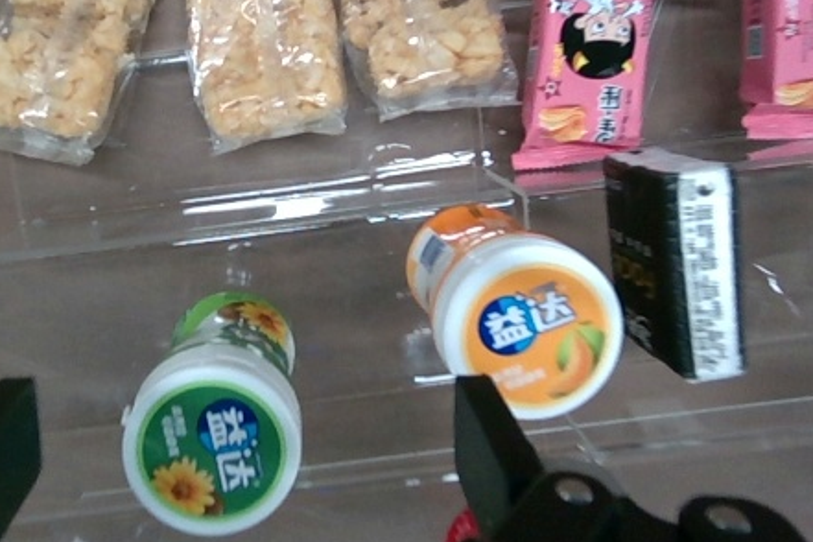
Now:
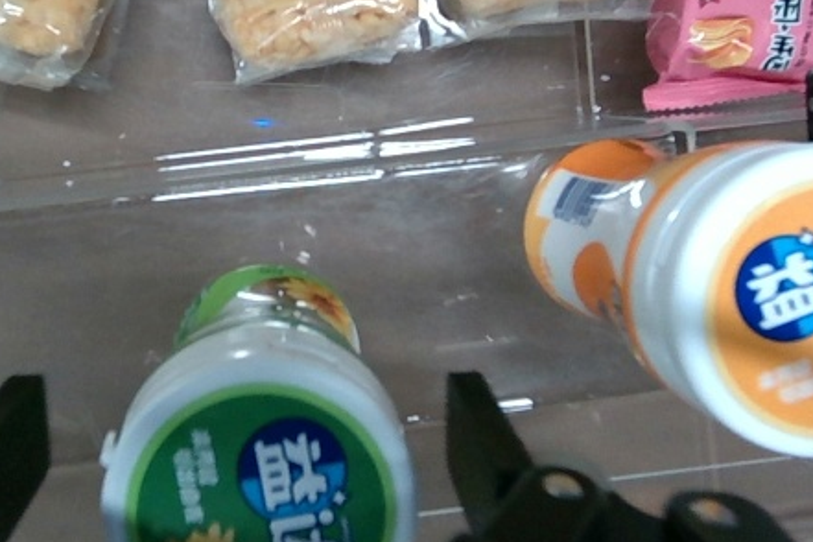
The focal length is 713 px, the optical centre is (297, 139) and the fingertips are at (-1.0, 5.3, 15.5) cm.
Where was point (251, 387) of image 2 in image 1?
[203, 383]
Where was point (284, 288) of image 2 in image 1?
[240, 310]
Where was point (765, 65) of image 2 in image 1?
[596, 139]
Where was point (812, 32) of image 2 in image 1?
[629, 115]
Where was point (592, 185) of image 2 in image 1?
[440, 243]
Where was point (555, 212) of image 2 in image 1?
[420, 259]
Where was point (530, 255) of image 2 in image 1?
[410, 284]
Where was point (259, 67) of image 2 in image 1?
[230, 142]
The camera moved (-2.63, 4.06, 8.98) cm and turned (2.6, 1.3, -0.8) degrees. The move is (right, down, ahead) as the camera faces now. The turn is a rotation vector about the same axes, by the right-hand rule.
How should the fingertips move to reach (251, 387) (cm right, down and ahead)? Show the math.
Same point in image 1: (203, 383)
Lens distortion: small
Without the rotation = (203, 383) rotated by (-2.6, -1.3, 0.8) degrees = (181, 419)
Shift in x = 181 − 251 = -70 px
Pixels from centre = 181 − 297 = -116 px
Depth = (focal length × move right − pixels from centre × move ahead) / shift = (713 × (-2.63) − (-116) × 8.98) / (-70) = (-1875.19 − (-1041.68)) / (-70) = -833.51 / (-70) = 11.9 cm
Right of the camera = (x − centre x) × depth / focal length = (251 − 297) × 11.9 / 713 = -0.8 cm
Down from the camera = (y − centre y) × depth / focal length = (387 − 139) × 11.9 / 713 = 4.1 cm
Offset = (right, down, depth) − fingertips = (-0.8, 4.1, 11.9) − (-1.0, 5.3, 15.5) = (0.2, -1.2, -3.6) cm
Would closing now pinch that exact spot? maybe
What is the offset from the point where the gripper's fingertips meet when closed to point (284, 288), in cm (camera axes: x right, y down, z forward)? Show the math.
Same point in image 1: (240, 310)
Lens distortion: small
Without the rotation = (240, 310) rotated by (-2.6, -1.3, 0.8) degrees = (220, 344)
Shift in x = 220 − 284 = -64 px
Pixels from centre = 220 − 297 = -77 px
Depth = (focal length × move right − pixels from centre × move ahead) / shift = (713 × (-2.63) − (-77) × 8.98) / (-64) = (-1875.19 − (-691.46)) / (-64) = -1183.73 / (-64) = 18.5 cm
Right of the camera = (x − centre x) × depth / focal length = (284 − 297) × 18.5 / 713 = -0.3 cm
Down from the camera = (y − centre y) × depth / focal length = (288 − 139) × 18.5 / 713 = 3.9 cm
Offset = (right, down, depth) − fingertips = (-0.3, 3.9, 18.5) − (-1.0, 5.3, 15.5) = (0.7, -1.4, 3.0) cm
Would closing now pinch that exact spot? no
